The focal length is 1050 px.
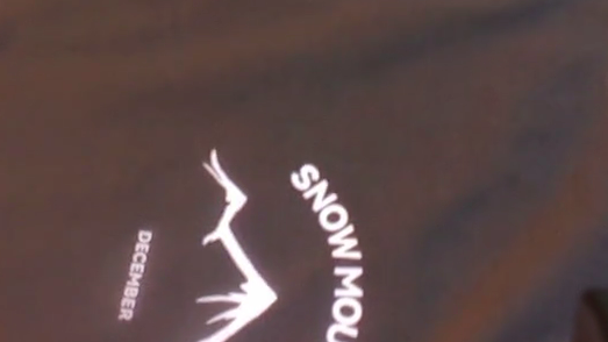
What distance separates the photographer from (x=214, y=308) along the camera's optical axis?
332mm

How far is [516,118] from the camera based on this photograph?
35.1 centimetres

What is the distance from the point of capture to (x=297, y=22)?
365mm

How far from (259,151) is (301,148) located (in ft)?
0.046

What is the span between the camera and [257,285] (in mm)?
334

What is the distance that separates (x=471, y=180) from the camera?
344 mm

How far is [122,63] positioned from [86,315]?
87mm

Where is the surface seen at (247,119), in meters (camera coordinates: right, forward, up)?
(-0.019, 0.354, 0.017)

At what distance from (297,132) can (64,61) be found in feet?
0.280

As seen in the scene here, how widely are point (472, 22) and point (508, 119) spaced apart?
0.038m

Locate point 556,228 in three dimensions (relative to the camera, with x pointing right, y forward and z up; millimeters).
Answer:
(80, 337, -18)

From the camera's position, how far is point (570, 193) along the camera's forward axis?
34.1cm

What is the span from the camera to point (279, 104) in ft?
1.166

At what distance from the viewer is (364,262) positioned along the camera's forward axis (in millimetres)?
336

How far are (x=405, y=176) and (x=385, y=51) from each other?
4.5cm

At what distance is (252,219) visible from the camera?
0.341 metres

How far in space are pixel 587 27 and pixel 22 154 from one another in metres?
0.197

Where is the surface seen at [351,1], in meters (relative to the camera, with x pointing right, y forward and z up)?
(0.017, 0.368, 0.060)
